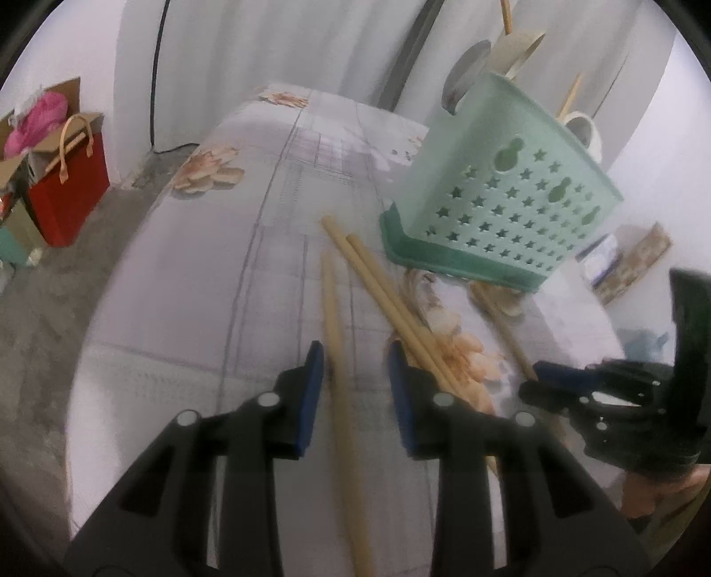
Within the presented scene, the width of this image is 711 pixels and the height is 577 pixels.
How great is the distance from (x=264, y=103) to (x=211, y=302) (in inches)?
13.77

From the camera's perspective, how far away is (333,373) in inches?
4.99

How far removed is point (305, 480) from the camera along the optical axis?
90 millimetres

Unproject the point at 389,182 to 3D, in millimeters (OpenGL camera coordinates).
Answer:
(34, 105, -272)

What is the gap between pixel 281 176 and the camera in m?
0.213

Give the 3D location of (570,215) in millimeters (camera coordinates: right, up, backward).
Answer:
(170, 54, -163)

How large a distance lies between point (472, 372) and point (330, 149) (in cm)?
26.0

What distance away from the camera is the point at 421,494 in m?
0.099

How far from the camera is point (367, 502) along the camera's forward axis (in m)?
0.091

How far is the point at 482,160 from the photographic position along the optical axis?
0.132 m

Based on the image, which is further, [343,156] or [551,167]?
[343,156]

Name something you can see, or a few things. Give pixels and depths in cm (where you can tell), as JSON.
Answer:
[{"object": "mint-green basket", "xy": [502, 209], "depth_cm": 16.1}, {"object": "red bag", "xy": [67, 195]}, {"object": "wooden chopstick", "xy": [331, 311], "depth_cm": 14.9}]

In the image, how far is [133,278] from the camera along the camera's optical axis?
0.373ft

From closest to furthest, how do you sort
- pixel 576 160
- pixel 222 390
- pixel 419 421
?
pixel 419 421 < pixel 222 390 < pixel 576 160

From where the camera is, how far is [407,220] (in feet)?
0.583

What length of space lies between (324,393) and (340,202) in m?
0.152

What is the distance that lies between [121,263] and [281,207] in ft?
0.387

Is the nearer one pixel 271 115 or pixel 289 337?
pixel 289 337
